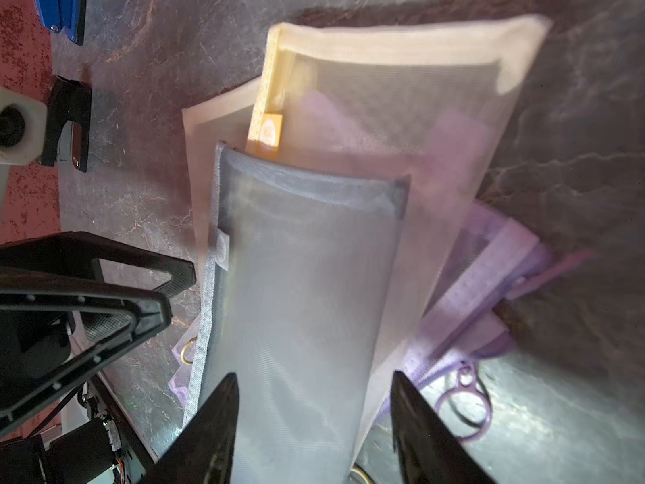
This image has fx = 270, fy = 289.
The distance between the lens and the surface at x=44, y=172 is 45.1 cm.
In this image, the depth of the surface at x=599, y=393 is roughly 9.8 cm.
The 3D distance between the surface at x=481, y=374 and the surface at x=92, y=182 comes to 44.5 cm.
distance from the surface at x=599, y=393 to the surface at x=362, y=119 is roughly 12.7 cm
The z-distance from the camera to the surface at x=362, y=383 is 13.2 cm.
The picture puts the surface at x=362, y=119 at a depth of 11.8 cm.
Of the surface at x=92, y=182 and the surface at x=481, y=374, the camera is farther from the surface at x=92, y=182.
